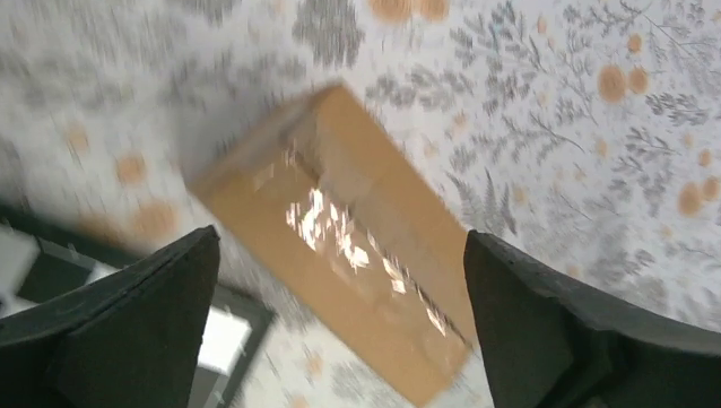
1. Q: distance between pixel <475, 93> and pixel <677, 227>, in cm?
31.8 cm
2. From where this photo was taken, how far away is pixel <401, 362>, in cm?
27.8 cm
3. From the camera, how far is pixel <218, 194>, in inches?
9.2 in
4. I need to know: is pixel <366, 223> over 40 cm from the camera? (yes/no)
no
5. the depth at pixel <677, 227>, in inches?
22.1 in
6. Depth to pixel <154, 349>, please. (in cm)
9.9 cm
